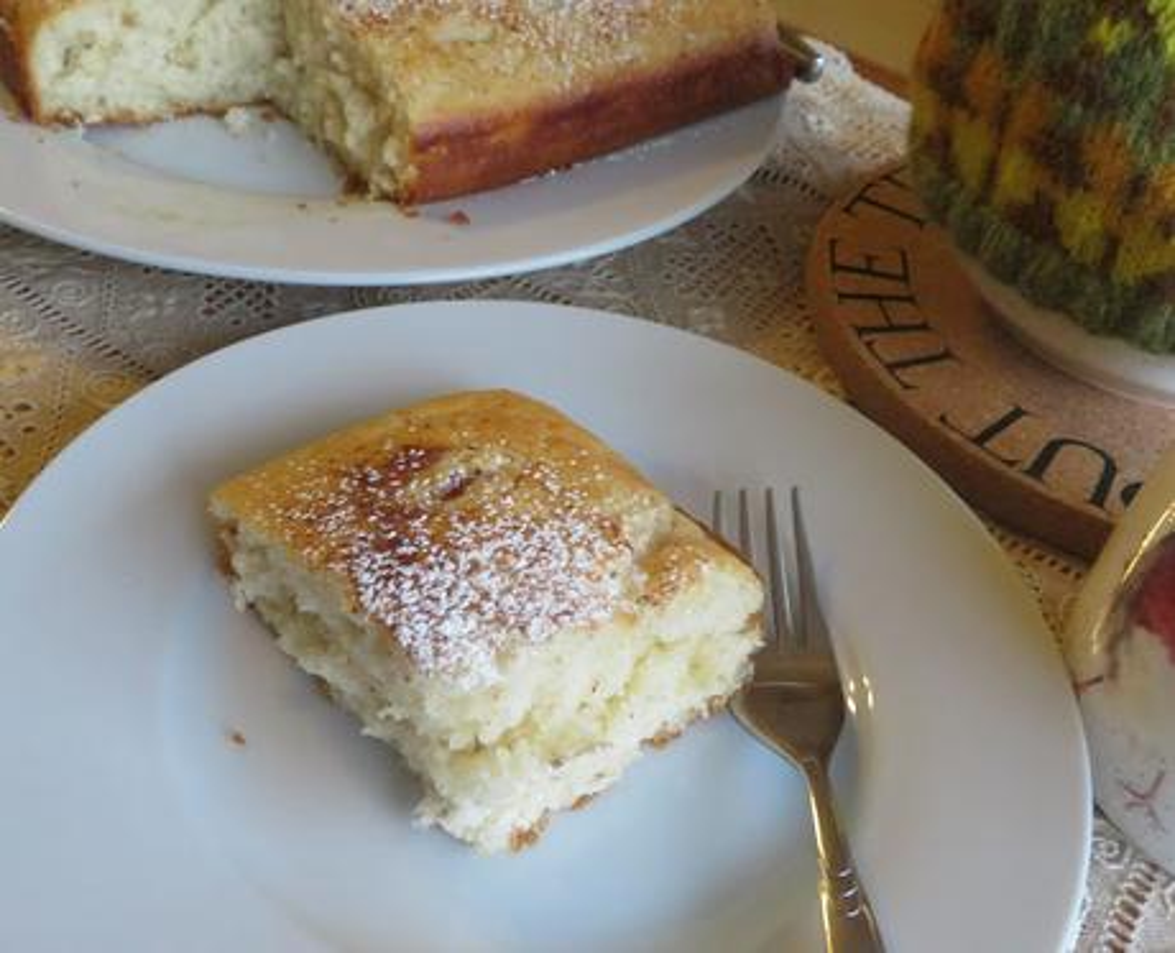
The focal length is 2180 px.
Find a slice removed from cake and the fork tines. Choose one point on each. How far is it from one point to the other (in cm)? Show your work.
Slice removed from cake: at (494, 601), depth ≈ 41.1 cm
Fork tines: at (777, 563), depth ≈ 45.1 cm
Gap in the image plane ≈ 5.7 cm
Depth gap = 45.1 - 41.1 = 4.0 cm
Total distance = √(gap in the image plane² + depth gap²) = √(5.7² + 4.0²) = 7.0 cm
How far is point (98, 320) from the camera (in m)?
0.521
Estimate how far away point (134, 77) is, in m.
0.593
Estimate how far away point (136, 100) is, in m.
0.593
